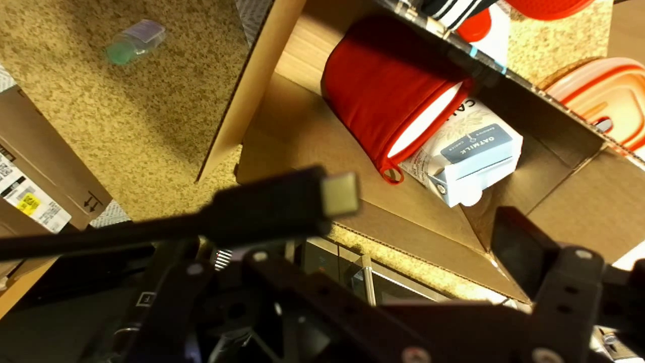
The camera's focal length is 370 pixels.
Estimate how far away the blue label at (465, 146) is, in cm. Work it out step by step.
Actual span ≈ 7.2 cm
Endpoints: (443, 155), (504, 131)
Apparent span = sqrt((504 - 443)^2 + (155 - 131)^2) = 66 px
Depth = focal length * actual span / apparent span = 370 * 7.2 / 66 = 40.4 cm
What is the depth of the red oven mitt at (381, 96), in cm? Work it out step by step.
Actual span ≈ 14.3 cm
Endpoints: (352, 135), (424, 40)
Apparent span = sqrt((424 - 352)^2 + (135 - 40)^2) = 119 px
Depth = focal length * actual span / apparent span = 370 * 14.3 / 119 = 44.5 cm
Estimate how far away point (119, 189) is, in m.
0.674
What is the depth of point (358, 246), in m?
0.761
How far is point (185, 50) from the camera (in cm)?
53.2
